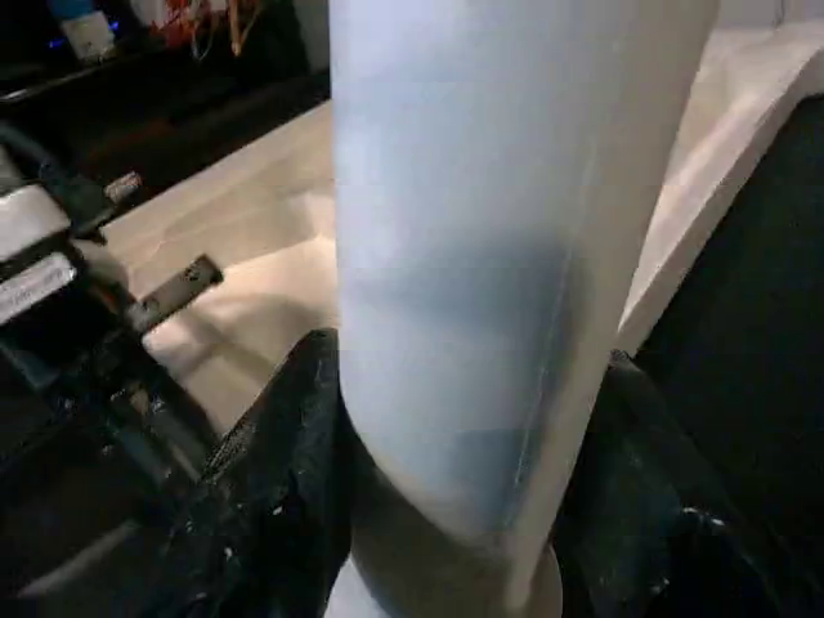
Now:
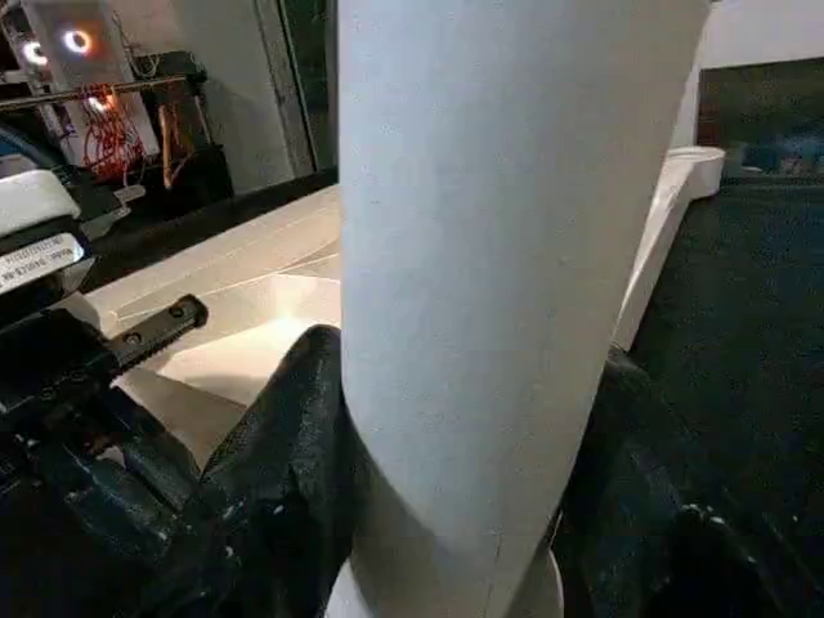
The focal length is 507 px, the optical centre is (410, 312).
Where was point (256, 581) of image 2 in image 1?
on the gripper
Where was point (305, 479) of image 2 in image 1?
on the gripper
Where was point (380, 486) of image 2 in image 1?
on the gripper
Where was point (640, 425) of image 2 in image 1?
on the gripper
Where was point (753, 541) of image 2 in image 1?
on the gripper
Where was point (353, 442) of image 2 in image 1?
on the gripper
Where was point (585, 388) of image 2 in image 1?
on the gripper
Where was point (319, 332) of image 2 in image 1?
on the gripper
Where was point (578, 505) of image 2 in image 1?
on the gripper
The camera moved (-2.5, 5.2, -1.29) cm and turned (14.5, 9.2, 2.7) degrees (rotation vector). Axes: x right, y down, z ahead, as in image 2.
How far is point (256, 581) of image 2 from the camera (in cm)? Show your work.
Same point in image 1: it moves with the camera, so can't triangulate
Depth: about 5.1 cm
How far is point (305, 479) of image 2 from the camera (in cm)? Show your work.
Same point in image 1: it moves with the camera, so can't triangulate
Depth: about 5.7 cm
